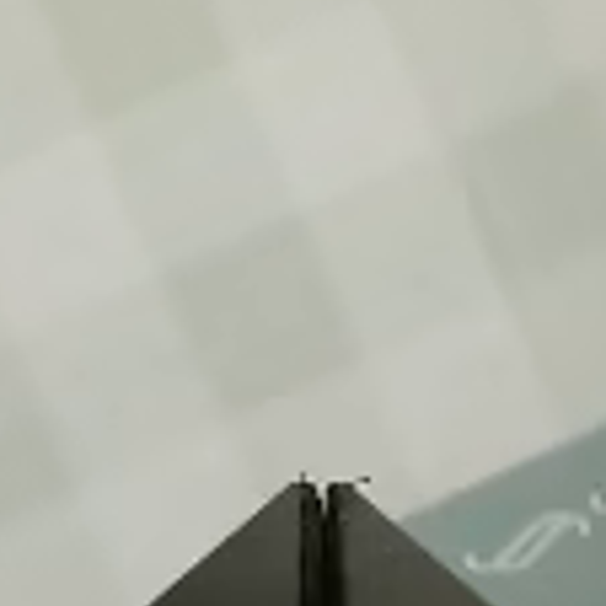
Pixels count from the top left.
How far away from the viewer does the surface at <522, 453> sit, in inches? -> Somewhere near 12.8 in.
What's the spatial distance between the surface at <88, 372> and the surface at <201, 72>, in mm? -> Looks like 81 mm.
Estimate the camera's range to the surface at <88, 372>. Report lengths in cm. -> 32.5 cm or so.
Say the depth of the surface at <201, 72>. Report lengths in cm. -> Estimated at 32.8 cm.
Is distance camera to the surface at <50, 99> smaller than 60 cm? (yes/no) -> yes
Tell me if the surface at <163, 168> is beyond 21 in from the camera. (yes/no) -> no
